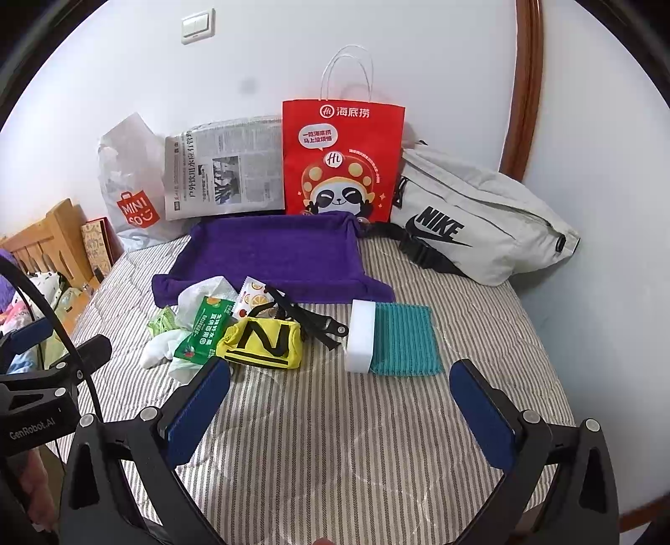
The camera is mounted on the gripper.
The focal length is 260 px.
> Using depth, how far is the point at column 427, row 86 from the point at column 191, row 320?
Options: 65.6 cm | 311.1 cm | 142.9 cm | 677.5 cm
65.6 cm
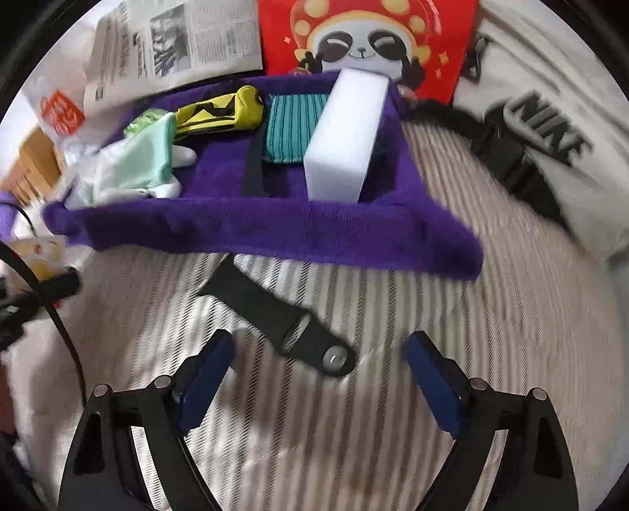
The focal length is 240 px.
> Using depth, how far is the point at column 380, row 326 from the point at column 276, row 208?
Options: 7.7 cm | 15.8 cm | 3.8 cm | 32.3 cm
7.7 cm
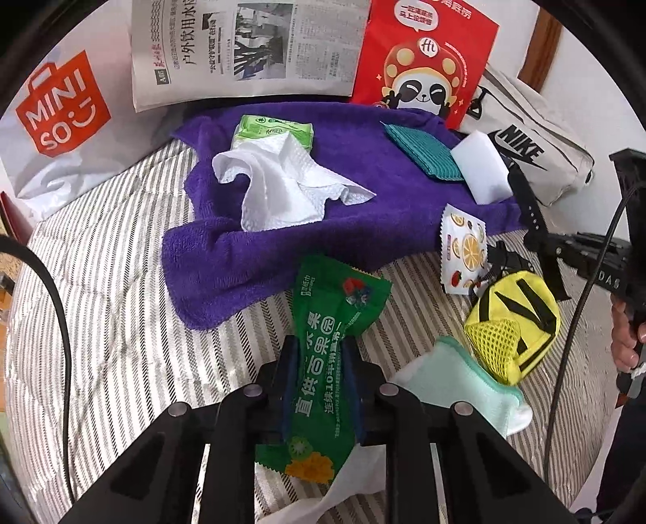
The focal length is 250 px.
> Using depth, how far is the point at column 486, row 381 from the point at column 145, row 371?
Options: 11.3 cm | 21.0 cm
21.0 cm
